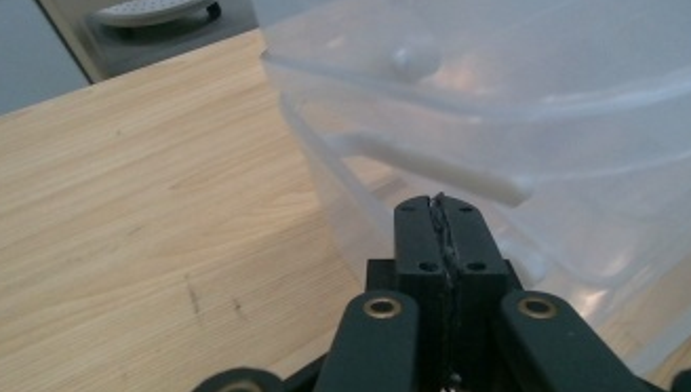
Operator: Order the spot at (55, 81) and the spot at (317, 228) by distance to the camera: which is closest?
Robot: The spot at (317, 228).
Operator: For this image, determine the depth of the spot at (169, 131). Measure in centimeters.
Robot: Approximately 38.1 cm.
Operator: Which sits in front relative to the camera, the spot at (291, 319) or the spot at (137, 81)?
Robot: The spot at (291, 319).
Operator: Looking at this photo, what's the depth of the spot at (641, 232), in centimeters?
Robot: Approximately 25.8 cm.
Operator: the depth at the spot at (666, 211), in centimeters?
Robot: Approximately 26.4 cm.
